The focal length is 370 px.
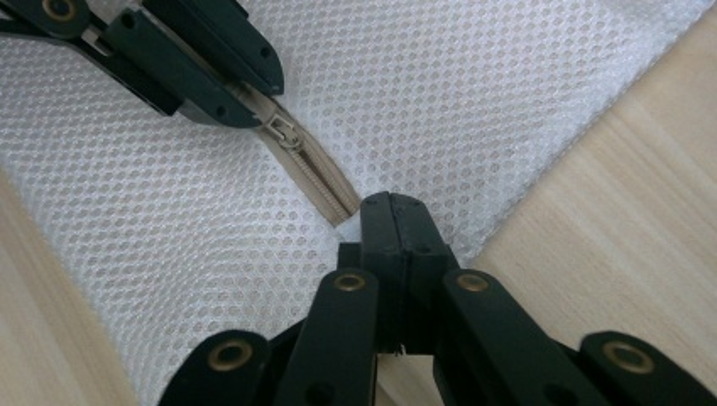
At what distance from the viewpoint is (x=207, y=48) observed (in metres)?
0.097

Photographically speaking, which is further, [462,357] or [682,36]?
[682,36]

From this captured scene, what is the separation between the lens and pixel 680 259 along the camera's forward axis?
0.108 metres

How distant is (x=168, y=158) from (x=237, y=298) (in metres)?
0.054

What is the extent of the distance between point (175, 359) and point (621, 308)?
13.0 cm

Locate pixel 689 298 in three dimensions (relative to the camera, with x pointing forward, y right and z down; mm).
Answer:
(106, 96, 28)

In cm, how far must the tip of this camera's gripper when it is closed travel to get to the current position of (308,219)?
2.4

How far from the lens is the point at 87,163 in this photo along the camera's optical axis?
12.6 cm

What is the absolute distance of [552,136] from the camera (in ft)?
0.380

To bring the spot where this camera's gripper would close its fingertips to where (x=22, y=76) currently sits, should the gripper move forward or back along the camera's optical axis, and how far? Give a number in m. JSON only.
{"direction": "forward", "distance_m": 0.020}

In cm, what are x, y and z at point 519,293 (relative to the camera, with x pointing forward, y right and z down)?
(10.9, 4.8, 2.7)

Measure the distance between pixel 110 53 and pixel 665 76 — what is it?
15.9 centimetres

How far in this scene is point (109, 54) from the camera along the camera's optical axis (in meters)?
0.080

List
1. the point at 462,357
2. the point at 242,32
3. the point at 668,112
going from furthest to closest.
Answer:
the point at 668,112 → the point at 242,32 → the point at 462,357

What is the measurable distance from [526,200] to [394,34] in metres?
0.070

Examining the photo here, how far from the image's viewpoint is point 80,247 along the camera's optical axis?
0.394 ft

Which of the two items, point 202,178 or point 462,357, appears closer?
point 462,357

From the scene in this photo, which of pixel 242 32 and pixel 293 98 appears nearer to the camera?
pixel 242 32

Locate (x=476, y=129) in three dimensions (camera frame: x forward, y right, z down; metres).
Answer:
(0.118, 0.038, -0.024)

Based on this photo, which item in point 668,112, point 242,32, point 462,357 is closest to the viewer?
point 462,357

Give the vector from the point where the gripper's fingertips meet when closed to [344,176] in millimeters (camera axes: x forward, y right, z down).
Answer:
(6, -13, -15)

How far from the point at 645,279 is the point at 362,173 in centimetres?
9.0

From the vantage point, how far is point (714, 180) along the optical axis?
111mm

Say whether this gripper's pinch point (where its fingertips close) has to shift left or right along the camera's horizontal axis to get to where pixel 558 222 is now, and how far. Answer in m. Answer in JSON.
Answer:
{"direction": "right", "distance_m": 0.053}

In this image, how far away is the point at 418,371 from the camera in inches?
4.21

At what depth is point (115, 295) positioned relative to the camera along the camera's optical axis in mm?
116

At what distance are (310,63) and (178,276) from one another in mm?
83
